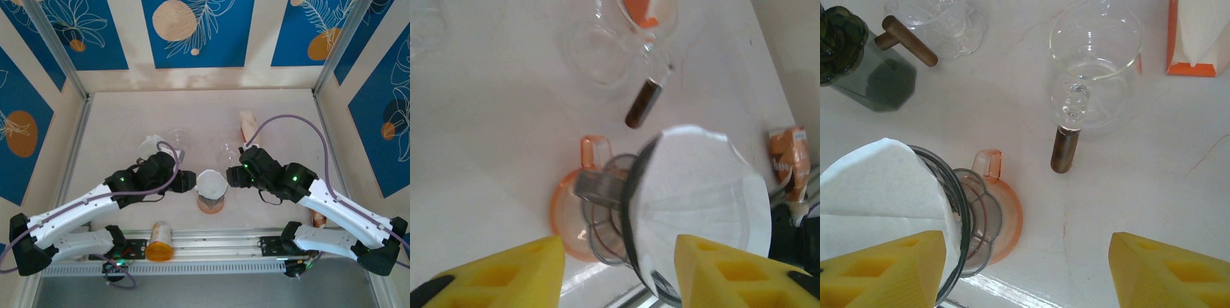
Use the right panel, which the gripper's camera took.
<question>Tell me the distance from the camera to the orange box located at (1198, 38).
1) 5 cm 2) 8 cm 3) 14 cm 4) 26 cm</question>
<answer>4</answer>
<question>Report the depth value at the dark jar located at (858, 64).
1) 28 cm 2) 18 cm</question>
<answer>1</answer>
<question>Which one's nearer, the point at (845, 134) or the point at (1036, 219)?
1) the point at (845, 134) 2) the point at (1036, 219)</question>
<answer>2</answer>
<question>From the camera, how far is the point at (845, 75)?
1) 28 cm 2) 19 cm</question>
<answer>1</answer>
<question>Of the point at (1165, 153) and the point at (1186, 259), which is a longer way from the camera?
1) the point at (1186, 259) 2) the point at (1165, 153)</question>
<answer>2</answer>
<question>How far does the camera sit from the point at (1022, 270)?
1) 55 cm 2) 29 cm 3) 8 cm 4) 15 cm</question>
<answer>2</answer>
